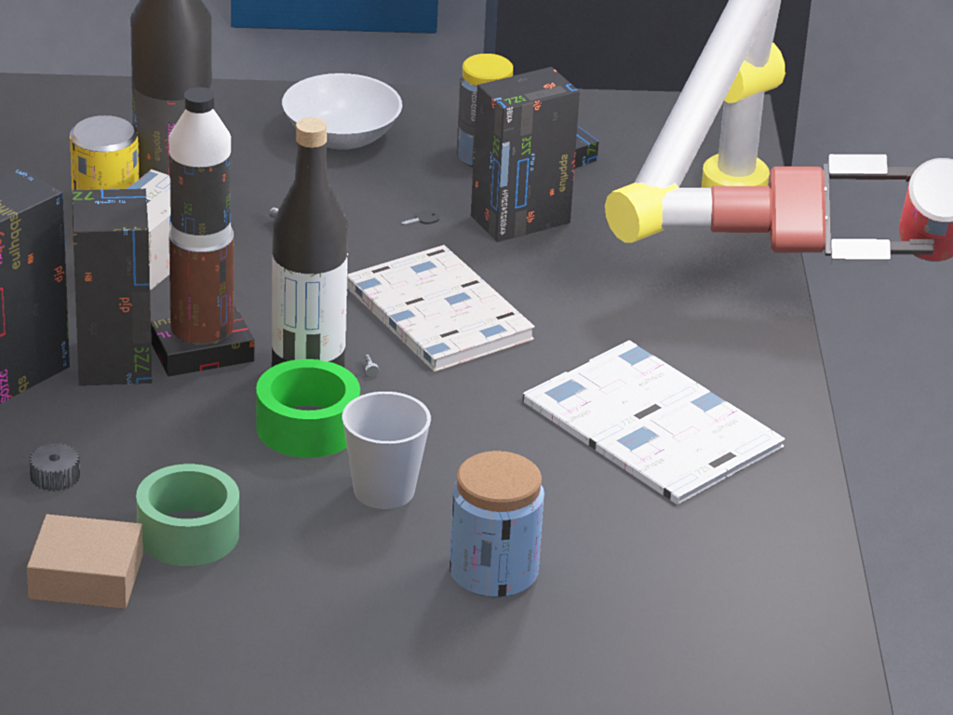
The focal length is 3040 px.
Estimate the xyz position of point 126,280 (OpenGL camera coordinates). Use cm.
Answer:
(-35.3, 7.7, -306.0)

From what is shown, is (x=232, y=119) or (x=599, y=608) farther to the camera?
(x=232, y=119)

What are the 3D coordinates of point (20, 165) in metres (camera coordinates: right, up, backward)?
(-0.522, 0.220, -3.479)

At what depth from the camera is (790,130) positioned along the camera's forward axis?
14.765 ft

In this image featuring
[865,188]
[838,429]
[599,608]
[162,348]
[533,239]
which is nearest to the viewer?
[599,608]

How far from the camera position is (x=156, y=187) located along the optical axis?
10.853 ft

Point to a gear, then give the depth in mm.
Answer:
(54, 466), 2974 mm

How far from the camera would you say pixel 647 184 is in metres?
3.23

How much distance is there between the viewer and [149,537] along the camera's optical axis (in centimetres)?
289.1

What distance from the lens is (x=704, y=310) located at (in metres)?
3.29

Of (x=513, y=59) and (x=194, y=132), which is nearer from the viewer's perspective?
(x=194, y=132)

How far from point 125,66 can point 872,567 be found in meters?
1.71

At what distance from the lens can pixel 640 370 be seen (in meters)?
3.18

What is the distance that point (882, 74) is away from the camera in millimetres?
5213

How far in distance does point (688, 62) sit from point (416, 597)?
173.3 centimetres

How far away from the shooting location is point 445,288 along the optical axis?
327.8 centimetres

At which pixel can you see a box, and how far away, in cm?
[201,356], 314.8 cm

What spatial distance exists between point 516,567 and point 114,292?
0.53 metres

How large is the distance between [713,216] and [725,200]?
0.069 feet
